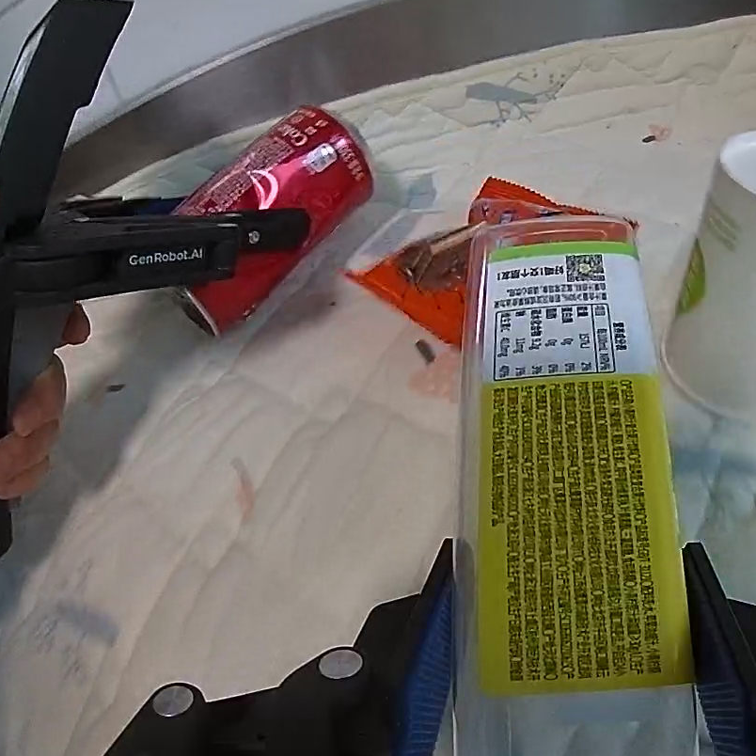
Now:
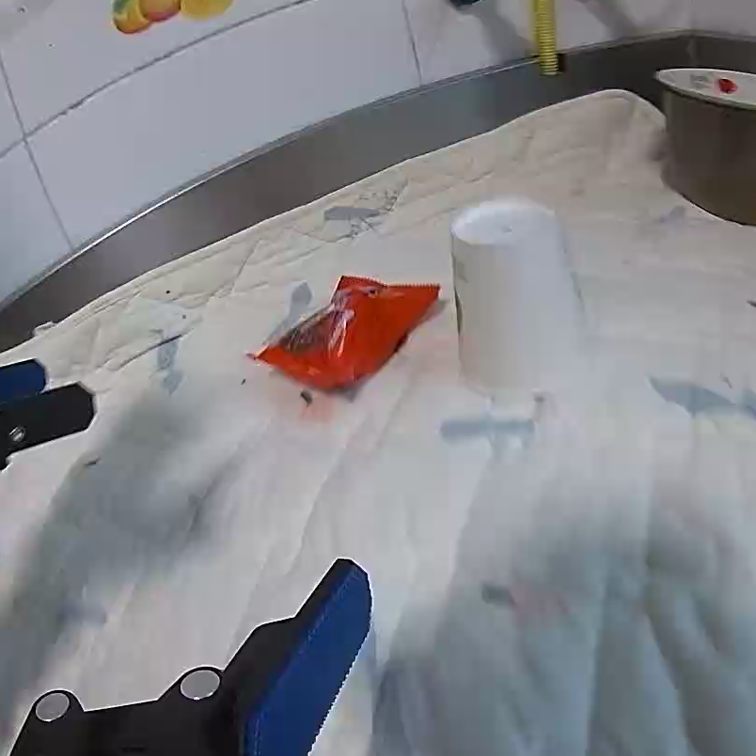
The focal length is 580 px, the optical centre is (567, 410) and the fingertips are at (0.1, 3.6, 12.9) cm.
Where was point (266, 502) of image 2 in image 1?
[358, 521]
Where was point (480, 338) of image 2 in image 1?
[723, 328]
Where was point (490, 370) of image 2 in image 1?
[727, 378]
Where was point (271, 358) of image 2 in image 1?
[379, 283]
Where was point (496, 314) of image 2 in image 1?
out of view
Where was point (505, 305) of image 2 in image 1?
out of view
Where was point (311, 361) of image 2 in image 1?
[443, 300]
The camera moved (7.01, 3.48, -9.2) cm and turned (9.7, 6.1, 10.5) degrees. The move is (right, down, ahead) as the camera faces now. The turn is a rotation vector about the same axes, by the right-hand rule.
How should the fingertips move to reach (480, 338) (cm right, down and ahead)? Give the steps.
In image 1: (723, 328)
Lens distortion: small
Without the rotation = (723, 328) rotated by (-9.7, -6.1, -10.5) degrees = (649, 406)
Shift in x = 649 - 480 = 169 px
Pixels from centre = 649 - 567 = 82 px
Depth = (focal length * move right - pixels from centre * move ahead) / shift = (580 * 7.01 - 82 * (-9.2)) / 169 = (4065.8 - (-754.4)) / 169 = 4820.2 / 169 = 28.5 cm
Right of the camera = (x - centre x) * depth / focal length = (480 - 567) * 28.5 / 580 = -4.3 cm
Down from the camera = (y - centre y) * depth / focal length = (338 - 410) * 28.5 / 580 = -3.5 cm
From the fingertips = (right, down, depth) - fingertips = (-4.3, -3.5, 28.5) - (0.1, 3.6, 12.9) = (-4.4, -7.1, 15.6) cm
Would closing now pinch that exact spot? no
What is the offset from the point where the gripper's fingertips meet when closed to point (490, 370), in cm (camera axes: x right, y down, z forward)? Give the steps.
In image 1: (727, 378)
Lens distortion: small
Without the rotation = (727, 378) rotated by (-9.7, -6.1, -10.5) degrees = (663, 453)
Shift in x = 663 - 490 = 173 px
Pixels from centre = 663 - 567 = 96 px
Depth = (focal length * move right - pixels from centre * move ahead) / shift = (580 * 7.01 - 96 * (-9.2)) / 173 = (4065.8 - (-883.2)) / 173 = 4949 / 173 = 28.6 cm
Right of the camera = (x - centre x) * depth / focal length = (490 - 567) * 28.6 / 580 = -3.8 cm
Down from the camera = (y - centre y) * depth / focal length = (370 - 410) * 28.6 / 580 = -2.0 cm
From the fingertips = (right, down, depth) - fingertips = (-3.8, -2.0, 28.6) - (0.1, 3.6, 12.9) = (-3.9, -5.6, 15.7) cm
Would closing now pinch that exact spot? no
